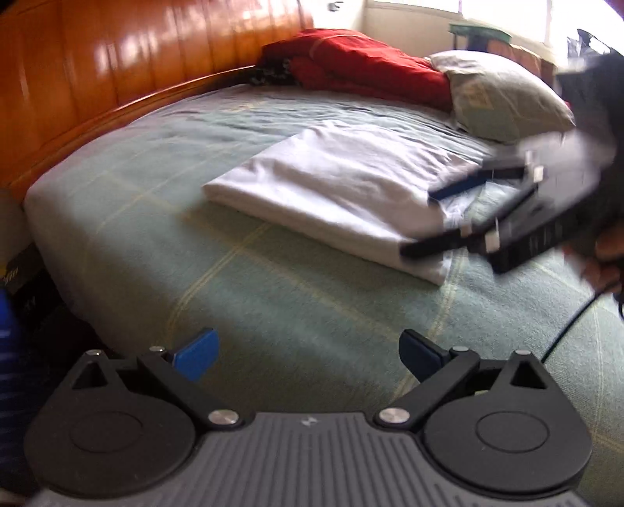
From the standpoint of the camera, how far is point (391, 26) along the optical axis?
1.750 metres

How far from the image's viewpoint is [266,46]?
790 millimetres

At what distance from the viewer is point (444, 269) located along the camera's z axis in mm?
191

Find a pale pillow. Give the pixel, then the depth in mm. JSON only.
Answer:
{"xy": [503, 94], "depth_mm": 498}

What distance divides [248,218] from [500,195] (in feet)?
1.015

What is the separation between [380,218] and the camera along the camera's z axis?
0.780 ft

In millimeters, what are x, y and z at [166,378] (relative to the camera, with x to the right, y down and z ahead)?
(-42, 34, 72)

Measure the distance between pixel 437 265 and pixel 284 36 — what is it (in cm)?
130.5

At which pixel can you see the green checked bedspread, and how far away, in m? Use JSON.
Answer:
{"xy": [242, 281], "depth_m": 0.201}

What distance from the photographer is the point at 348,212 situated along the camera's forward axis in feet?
0.784

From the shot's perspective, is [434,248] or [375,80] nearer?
[434,248]

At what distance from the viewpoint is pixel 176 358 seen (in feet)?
0.302

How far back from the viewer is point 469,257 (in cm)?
21.7

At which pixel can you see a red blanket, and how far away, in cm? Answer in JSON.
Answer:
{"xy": [363, 66], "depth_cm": 69.1}

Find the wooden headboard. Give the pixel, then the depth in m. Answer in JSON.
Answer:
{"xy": [117, 59], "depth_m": 0.496}

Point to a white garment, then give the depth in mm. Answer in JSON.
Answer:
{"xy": [335, 187], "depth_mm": 260}

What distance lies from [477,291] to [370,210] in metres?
0.112

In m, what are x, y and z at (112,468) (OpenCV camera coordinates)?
(-0.039, 0.041, 0.035)

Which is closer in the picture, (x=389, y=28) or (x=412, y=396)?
(x=412, y=396)

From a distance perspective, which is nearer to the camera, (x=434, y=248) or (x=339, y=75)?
(x=434, y=248)

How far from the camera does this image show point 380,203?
24.5cm

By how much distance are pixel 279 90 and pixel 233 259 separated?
31.22 inches
